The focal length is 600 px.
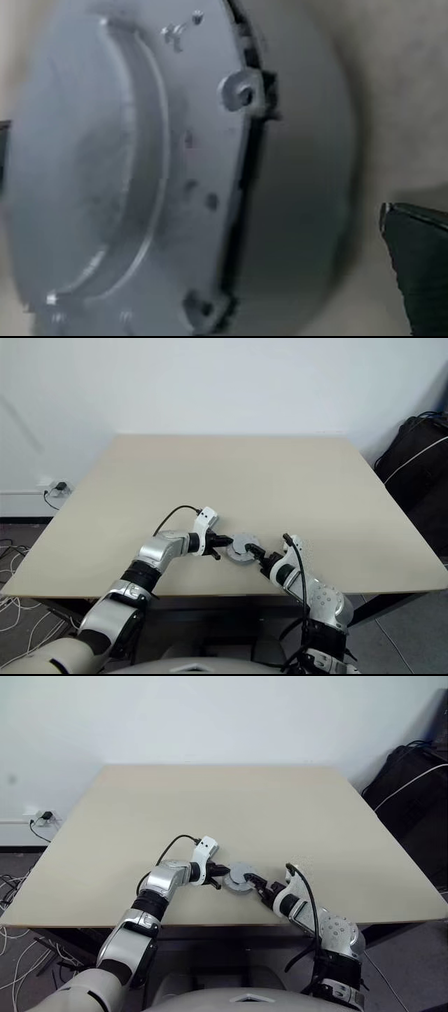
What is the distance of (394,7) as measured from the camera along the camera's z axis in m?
0.115

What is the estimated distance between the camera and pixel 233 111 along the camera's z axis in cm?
9.1

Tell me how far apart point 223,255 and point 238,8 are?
0.039m

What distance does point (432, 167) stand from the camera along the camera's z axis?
0.351 feet

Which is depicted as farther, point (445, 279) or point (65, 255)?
point (65, 255)

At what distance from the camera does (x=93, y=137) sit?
11.5cm

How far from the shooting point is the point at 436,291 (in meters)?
0.090

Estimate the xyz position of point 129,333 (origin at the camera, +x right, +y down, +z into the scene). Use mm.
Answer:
(-17, 30, 108)

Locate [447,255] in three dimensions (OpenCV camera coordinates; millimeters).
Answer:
(29, 12, 87)

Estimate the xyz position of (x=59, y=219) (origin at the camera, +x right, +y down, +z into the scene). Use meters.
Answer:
(-0.035, 0.011, 0.125)

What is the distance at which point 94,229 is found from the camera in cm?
11.2

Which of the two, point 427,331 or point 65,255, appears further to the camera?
point 65,255

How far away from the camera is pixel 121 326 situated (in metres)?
0.110

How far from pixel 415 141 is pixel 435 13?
2.2cm

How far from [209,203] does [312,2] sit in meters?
0.055

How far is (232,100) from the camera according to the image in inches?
3.62

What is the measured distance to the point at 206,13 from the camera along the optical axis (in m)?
0.099

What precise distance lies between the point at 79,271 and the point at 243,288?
37 mm

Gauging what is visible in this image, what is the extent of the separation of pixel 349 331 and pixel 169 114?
2.03 inches
